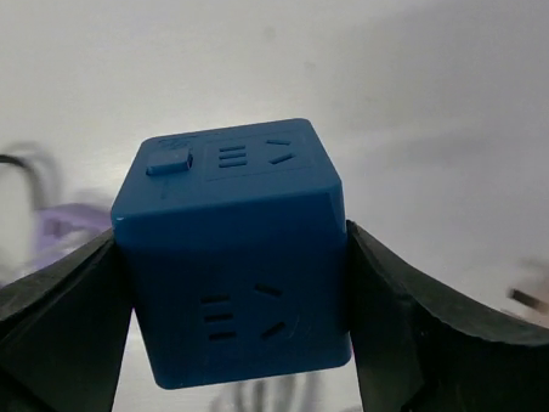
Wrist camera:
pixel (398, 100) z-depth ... 291 mm.
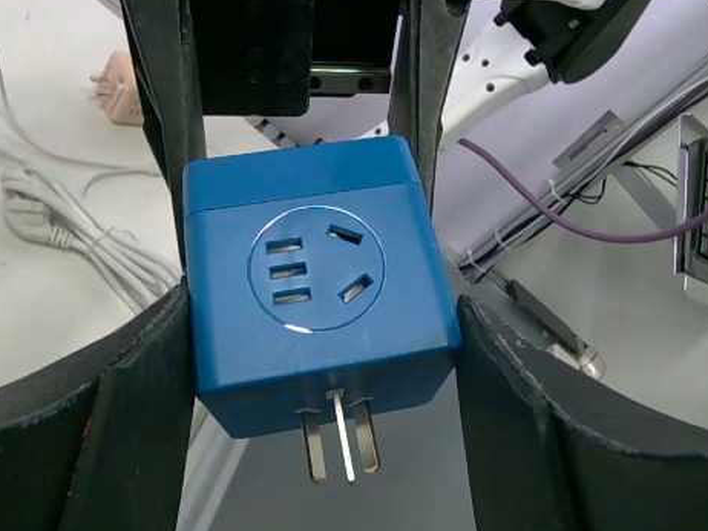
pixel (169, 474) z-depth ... 117 mm.
